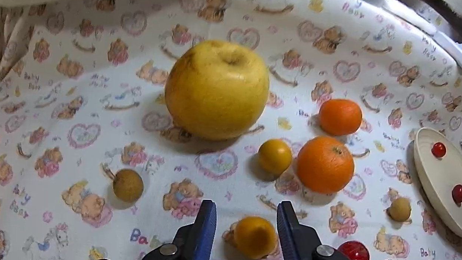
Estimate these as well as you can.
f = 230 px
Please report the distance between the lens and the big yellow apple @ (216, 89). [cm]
15.9 cm
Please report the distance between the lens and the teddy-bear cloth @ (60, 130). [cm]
17.3 cm
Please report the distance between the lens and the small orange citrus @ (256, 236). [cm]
13.3 cm
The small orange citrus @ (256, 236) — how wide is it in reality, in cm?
2.7 cm
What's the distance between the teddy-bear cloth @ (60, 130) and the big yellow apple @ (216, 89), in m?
0.167 m
